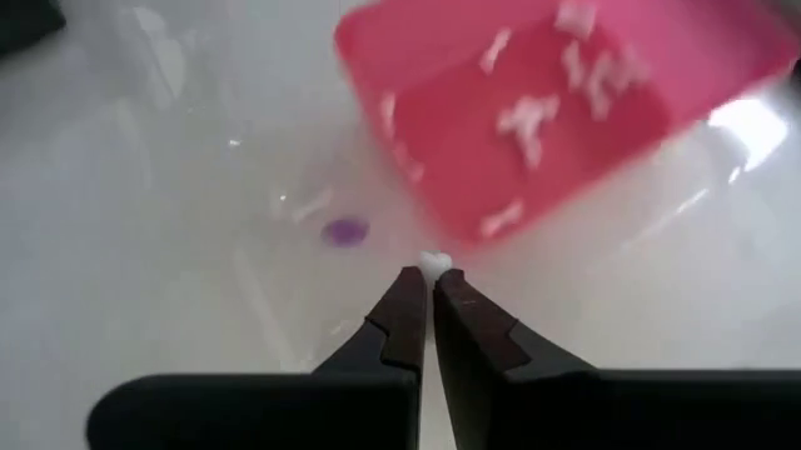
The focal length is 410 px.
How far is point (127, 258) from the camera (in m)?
0.23
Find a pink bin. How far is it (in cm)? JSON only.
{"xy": [714, 45], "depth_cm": 20.8}
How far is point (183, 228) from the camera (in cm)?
23.1
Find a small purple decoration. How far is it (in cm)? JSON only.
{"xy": [346, 231], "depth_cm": 22.9}
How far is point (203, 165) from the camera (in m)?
0.24
